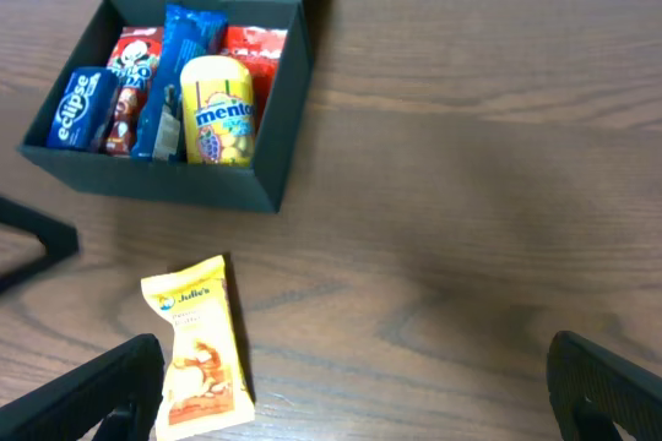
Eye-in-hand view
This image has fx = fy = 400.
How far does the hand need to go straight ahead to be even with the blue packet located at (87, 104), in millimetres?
266 millimetres
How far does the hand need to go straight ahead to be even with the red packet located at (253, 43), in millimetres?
347 millimetres
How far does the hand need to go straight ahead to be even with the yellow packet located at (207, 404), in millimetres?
127 millimetres
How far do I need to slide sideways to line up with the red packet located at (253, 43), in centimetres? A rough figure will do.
Left: 10 centimetres
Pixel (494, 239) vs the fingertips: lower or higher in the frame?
Higher
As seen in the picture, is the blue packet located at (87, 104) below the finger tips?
No
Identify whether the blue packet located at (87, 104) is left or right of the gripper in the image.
Left
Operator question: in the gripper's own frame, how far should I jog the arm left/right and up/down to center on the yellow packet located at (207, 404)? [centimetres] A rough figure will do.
Left: 10 centimetres and down: 16 centimetres
